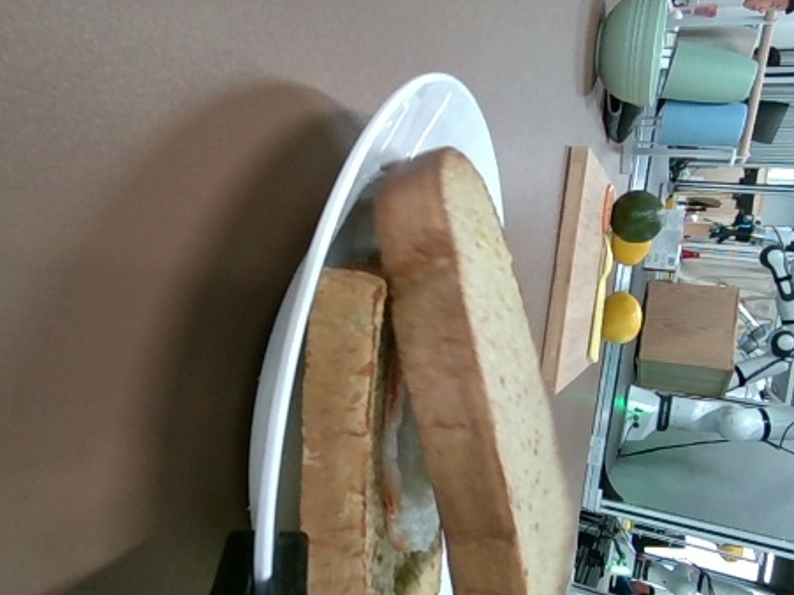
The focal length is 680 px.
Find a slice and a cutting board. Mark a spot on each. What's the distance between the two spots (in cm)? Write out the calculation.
Slice: pixel (469, 358), depth ≈ 16.0 cm
Cutting board: pixel (587, 182), depth ≈ 65.8 cm
Offset across the image ≈ 27.0 cm
Depth offset = 65.8 − 16.0 = 49.8 cm
Total distance = √(offset across the image² + depth offset²) = √(27.0² + 49.8²) = 56.6 cm
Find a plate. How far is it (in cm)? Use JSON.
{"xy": [430, 113], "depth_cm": 21.1}
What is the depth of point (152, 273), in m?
0.149
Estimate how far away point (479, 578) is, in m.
0.158
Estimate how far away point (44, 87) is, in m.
0.119
